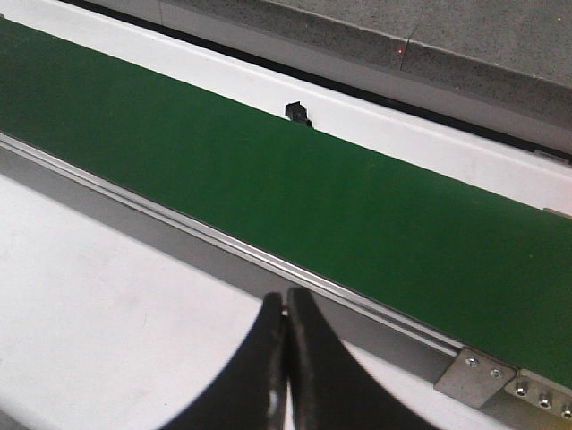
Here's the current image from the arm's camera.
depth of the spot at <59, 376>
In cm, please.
32.3 cm

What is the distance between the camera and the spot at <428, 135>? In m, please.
0.528 m

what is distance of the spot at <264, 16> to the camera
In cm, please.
54.8 cm

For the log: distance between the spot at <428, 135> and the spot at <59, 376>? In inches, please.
17.5 in

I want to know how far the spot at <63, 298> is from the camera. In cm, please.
36.4 cm

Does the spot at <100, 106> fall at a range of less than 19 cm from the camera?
no

